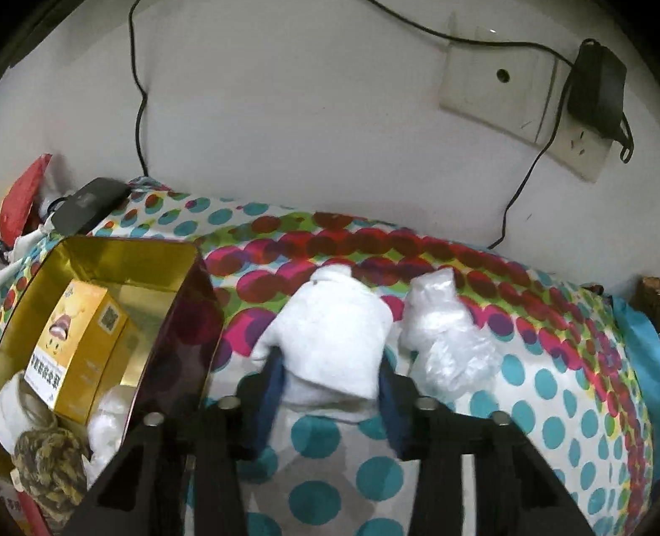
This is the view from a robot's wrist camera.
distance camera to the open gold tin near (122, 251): 12.7 cm
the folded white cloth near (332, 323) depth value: 10.5 cm
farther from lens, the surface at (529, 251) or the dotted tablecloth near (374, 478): the surface at (529, 251)
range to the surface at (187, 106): 18.5 cm
